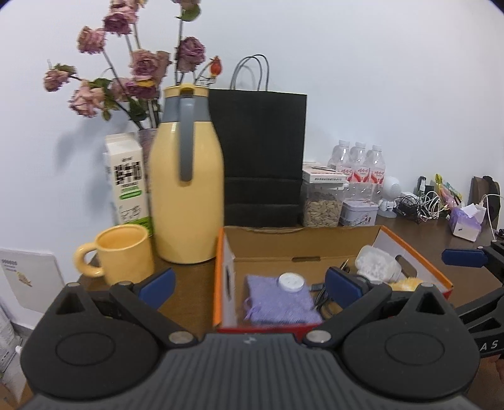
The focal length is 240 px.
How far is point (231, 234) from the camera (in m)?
0.41
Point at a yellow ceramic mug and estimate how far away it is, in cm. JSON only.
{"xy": [125, 258], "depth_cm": 31.2}
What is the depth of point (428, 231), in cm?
58.8
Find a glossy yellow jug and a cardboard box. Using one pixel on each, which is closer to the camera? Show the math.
Glossy yellow jug: at (186, 164), depth ≈ 33.1 cm
Cardboard box: at (245, 251), depth ≈ 42.7 cm
Depths: 33.1 < 42.7
Closer: glossy yellow jug
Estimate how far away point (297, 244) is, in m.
0.43
